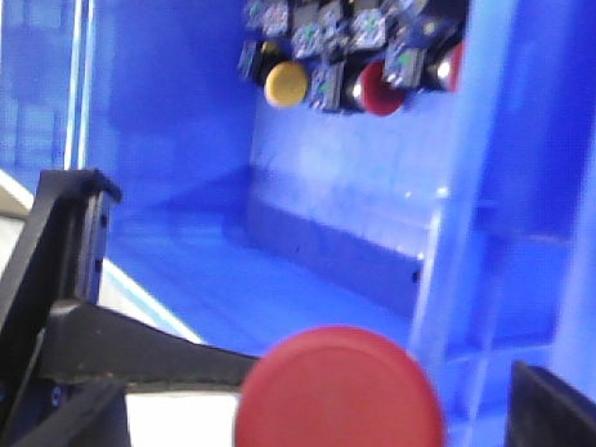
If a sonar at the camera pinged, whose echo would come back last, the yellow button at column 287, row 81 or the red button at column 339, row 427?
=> the yellow button
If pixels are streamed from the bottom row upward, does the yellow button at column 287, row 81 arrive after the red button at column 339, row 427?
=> yes
